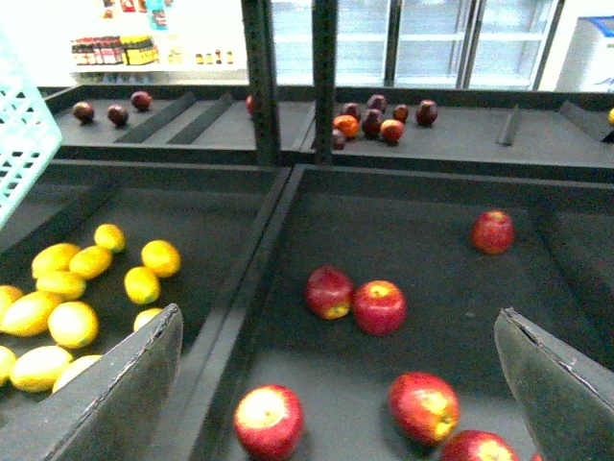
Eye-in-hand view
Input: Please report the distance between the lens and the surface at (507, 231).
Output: Around 75.1 cm
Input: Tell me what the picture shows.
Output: It shows a dark, divided display stand holding loose red and yellow fruit, with shelves of small bottles or jars in the background.
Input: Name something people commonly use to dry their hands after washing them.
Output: A towel
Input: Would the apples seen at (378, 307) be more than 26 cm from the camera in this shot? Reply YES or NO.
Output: YES
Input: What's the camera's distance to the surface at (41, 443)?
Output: Around 5.8 cm
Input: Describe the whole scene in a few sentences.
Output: Dark, shallow bins hold scattered fruit, with yellow ones on the left and shiny red ones in the middle. More dark red and orange-red fruit sit in a section further back, behind dark upright posts. Pale shelves with small colourful containers stand in the background, and two pale, textured gripper fingers reach in from the lower edges.
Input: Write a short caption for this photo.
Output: Red and yellow fruit lie scattered in dark display bins.
